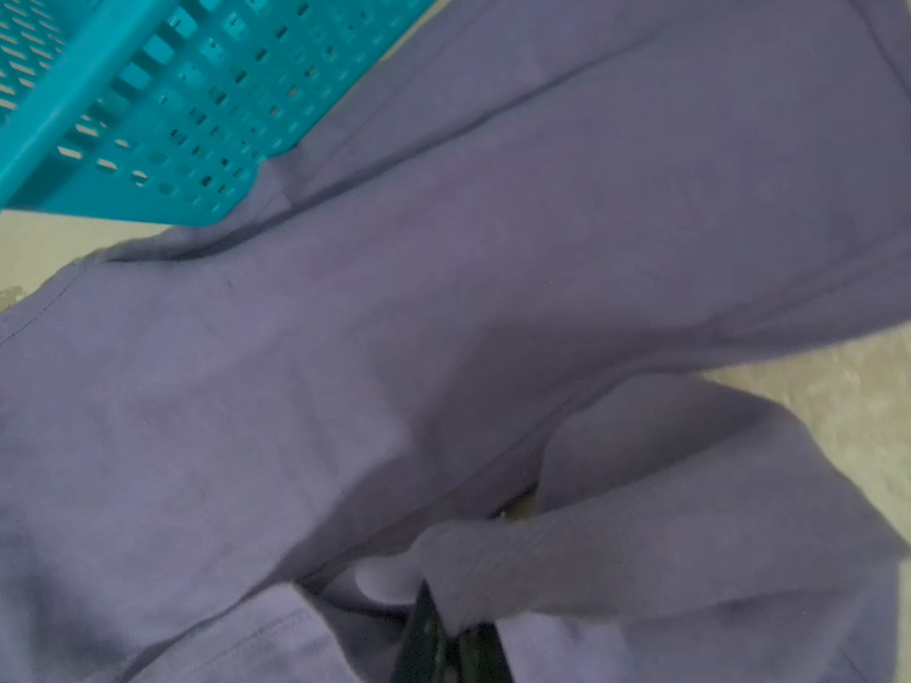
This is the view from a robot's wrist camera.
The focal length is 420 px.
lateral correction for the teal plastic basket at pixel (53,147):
Left
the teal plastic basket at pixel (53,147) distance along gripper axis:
67 mm
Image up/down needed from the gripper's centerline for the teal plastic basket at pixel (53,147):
Up
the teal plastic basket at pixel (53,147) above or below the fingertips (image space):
Above
